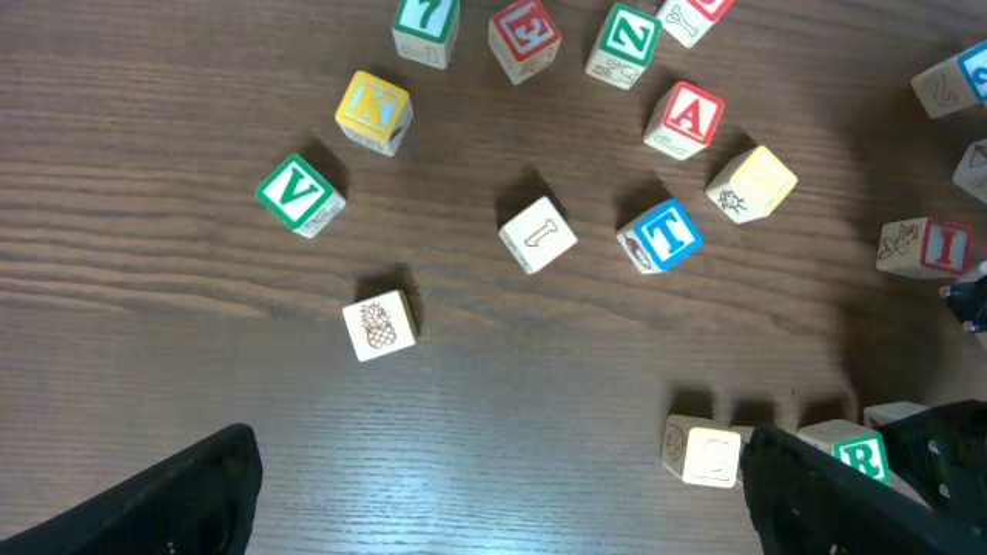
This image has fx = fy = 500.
distance from the yellow-faced cube located at (751, 185) to the white picture cube located at (535, 233) is roughly 125 mm
From the lens, the white picture cube located at (535, 233) is about 268 mm away.
The breadth of the white picture cube located at (535, 233) is about 32 mm.
